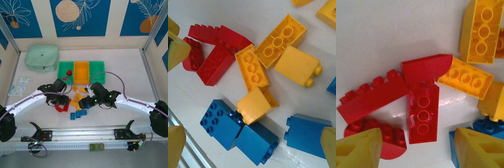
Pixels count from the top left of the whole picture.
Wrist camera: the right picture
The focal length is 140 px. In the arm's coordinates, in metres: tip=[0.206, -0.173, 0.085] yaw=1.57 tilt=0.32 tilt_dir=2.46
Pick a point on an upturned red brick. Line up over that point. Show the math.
Upturned red brick: at (422, 113)
Going straight down, the gripper lands at: (408, 108)
Gap right in the picture ≈ 0.016 m
Gap up in the picture ≈ -0.007 m
Picture right, in the arm's axes = (cos(yaw), sin(yaw)) = (cos(1.57), sin(1.57)) = (0.001, 1.000)
Picture up, in the arm's axes = (-sin(yaw), cos(yaw)) = (-1.000, 0.001)
Move = gap right × picture right + gap up × picture up = 0.016 × (0.001, 1.000) + (-0.007) × (-1.000, 0.001) = (0.007, 0.016) m
Goal = tip + move = (0.206, -0.173) + (0.007, 0.016) = (0.213, -0.157) m
Distance to move = √(0.007² + 0.016²) = 0.017 m
Lined up before moving (within 0.02 m)? 0.017 < 0.02, so yes
